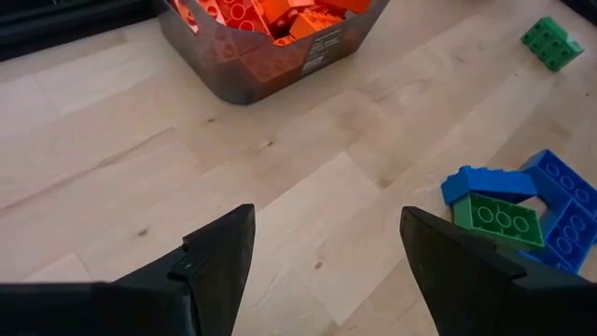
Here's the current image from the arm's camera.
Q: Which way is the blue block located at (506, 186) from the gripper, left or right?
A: Right.
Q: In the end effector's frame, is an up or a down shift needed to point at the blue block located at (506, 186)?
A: Down.
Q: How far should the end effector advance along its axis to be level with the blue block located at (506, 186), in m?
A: 0.131 m.
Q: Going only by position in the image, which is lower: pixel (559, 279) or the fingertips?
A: Pixel (559, 279).
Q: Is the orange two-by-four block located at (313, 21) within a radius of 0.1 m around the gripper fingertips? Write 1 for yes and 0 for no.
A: 0
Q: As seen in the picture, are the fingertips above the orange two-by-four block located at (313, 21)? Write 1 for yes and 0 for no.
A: 0.
